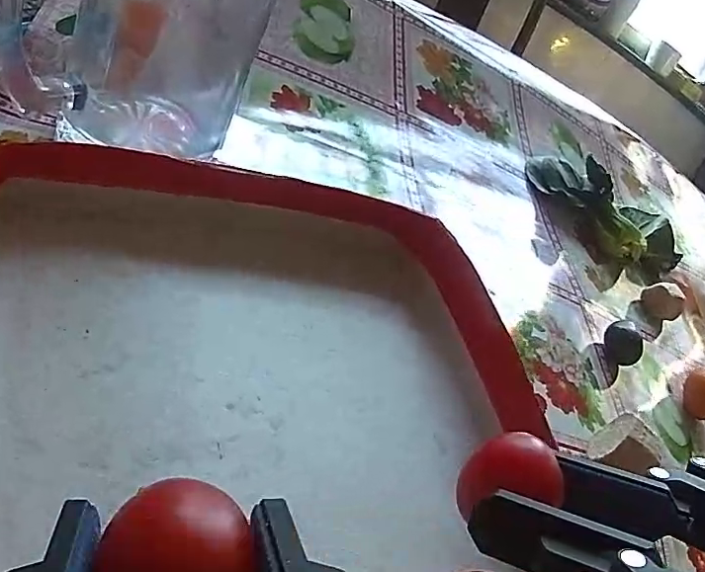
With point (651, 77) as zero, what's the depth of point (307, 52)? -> about -50 in
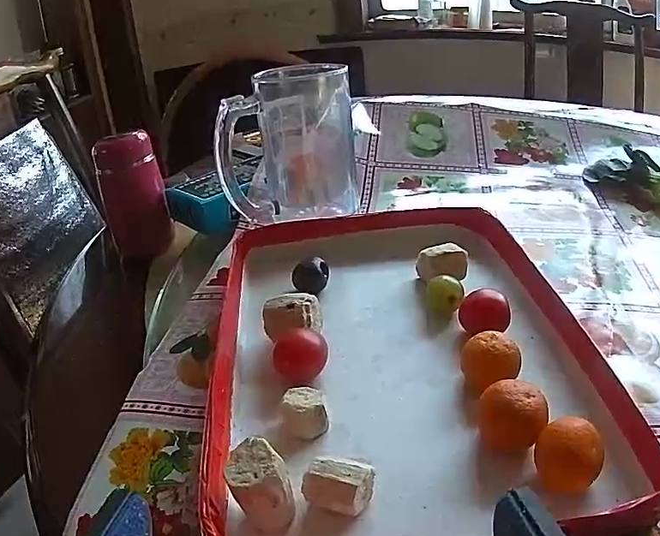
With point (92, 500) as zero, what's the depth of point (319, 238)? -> about 8 in
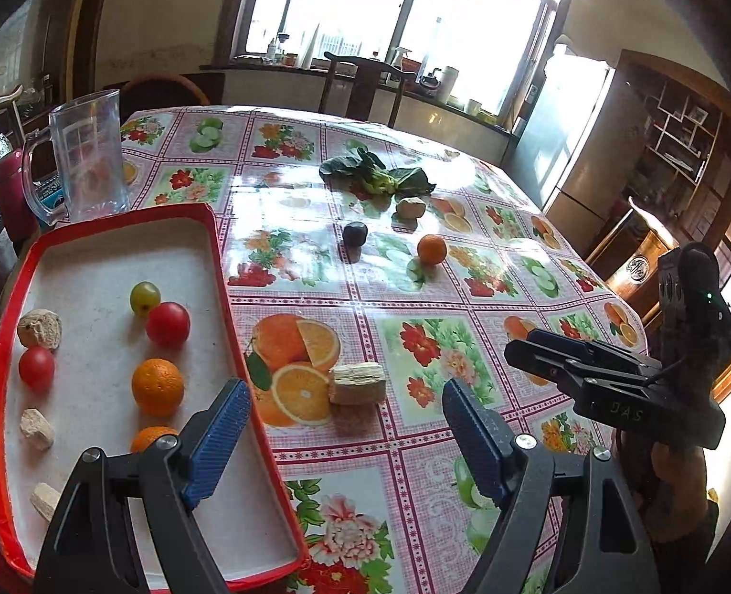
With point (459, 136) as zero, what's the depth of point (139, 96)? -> about -23 in
